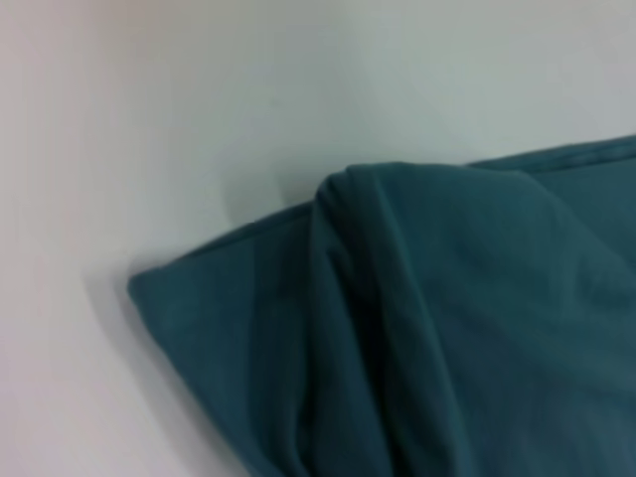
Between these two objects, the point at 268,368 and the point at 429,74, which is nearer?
the point at 268,368

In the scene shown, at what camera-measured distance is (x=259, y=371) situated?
0.680ft

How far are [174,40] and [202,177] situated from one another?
0.054m

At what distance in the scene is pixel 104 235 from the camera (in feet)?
0.622

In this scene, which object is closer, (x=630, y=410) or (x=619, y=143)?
(x=630, y=410)

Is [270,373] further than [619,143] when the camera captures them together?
No

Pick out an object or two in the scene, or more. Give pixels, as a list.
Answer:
- shirt (417, 329)

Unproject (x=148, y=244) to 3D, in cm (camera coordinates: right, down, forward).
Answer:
(-5.3, 0.1, 19.6)

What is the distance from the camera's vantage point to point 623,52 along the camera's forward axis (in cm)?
40.2

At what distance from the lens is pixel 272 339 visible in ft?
0.697

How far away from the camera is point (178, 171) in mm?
208

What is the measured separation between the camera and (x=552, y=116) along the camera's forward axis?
335 millimetres

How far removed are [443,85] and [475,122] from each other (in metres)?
0.024

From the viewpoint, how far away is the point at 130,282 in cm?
19.0

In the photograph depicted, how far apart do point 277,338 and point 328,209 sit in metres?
0.052

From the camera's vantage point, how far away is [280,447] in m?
0.201

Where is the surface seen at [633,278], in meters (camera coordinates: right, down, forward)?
(0.159, 0.018, 0.303)

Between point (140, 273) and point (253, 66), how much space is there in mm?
97
